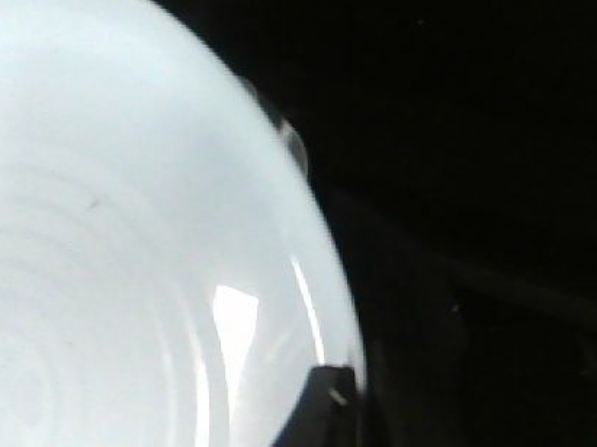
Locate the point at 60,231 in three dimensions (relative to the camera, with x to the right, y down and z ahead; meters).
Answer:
(-0.051, 0.002, 0.158)

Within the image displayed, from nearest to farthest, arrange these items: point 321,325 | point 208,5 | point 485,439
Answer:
point 321,325 < point 485,439 < point 208,5

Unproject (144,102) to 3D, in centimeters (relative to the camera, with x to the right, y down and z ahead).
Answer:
(-3.2, -2.5, 15.3)

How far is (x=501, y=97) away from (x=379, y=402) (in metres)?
0.137

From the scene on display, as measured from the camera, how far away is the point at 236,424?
14.5 centimetres

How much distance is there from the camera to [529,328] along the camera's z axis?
0.640 feet

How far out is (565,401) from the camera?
7.43 inches

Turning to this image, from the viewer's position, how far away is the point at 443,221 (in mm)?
208

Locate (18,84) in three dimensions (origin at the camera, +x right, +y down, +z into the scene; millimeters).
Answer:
(-60, -30, 160)

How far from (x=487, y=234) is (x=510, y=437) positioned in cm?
5.6

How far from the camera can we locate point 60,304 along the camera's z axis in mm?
157

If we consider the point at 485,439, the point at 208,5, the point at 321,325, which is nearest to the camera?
the point at 321,325

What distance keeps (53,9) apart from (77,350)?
0.235ft

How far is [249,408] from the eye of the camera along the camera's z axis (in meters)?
0.144

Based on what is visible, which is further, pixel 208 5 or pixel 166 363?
pixel 208 5

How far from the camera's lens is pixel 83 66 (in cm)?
15.5

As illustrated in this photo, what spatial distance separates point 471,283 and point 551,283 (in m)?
0.022

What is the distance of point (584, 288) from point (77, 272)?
0.130 metres

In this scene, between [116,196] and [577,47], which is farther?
[577,47]

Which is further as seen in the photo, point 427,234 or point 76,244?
point 427,234

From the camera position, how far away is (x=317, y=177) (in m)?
0.223

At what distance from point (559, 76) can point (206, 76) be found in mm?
111

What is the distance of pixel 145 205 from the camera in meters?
0.155
